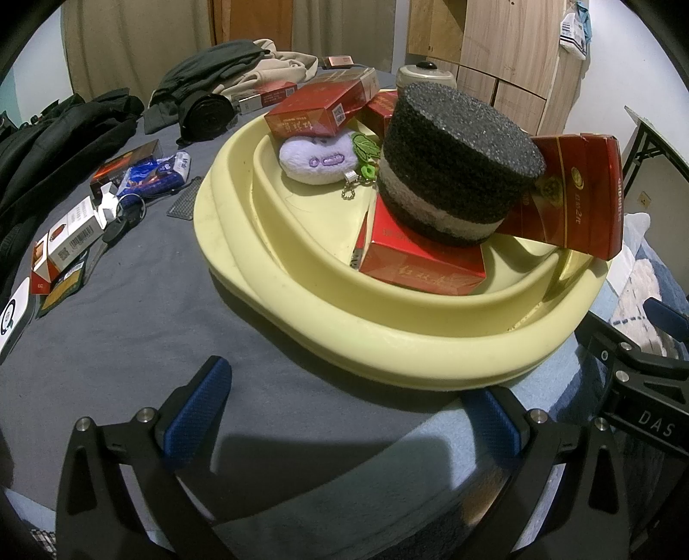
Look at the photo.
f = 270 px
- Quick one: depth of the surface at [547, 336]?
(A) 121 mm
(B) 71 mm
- (B) 71 mm
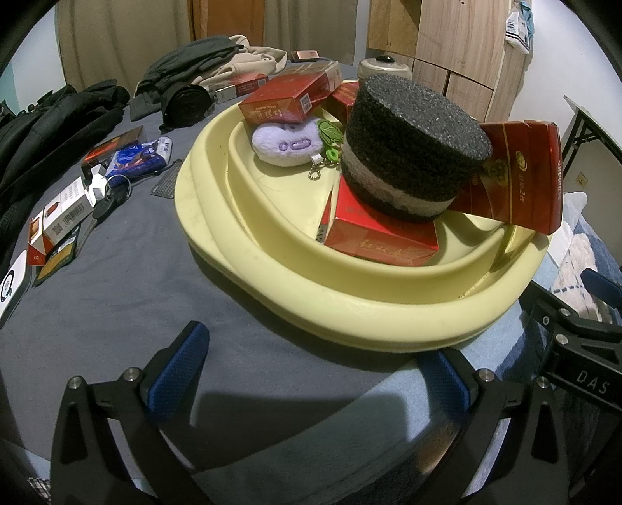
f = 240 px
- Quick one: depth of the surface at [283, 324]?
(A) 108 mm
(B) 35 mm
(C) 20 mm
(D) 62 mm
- (A) 108 mm
